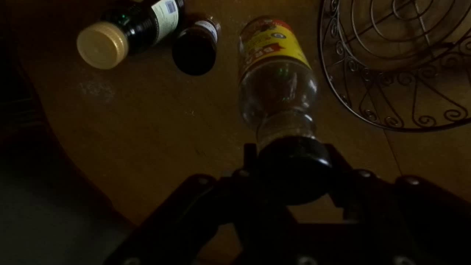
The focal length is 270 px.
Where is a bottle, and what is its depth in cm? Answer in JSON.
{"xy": [193, 52], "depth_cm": 30.5}
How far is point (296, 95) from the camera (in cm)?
17.6
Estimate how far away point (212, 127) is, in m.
0.501
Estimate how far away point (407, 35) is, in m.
0.396
